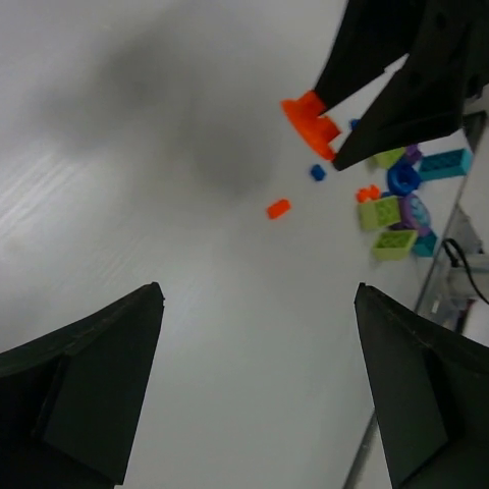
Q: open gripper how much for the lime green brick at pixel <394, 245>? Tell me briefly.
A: My estimate is 4.7 cm.
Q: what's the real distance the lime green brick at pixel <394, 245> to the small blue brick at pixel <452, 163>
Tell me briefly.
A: 15.0 cm
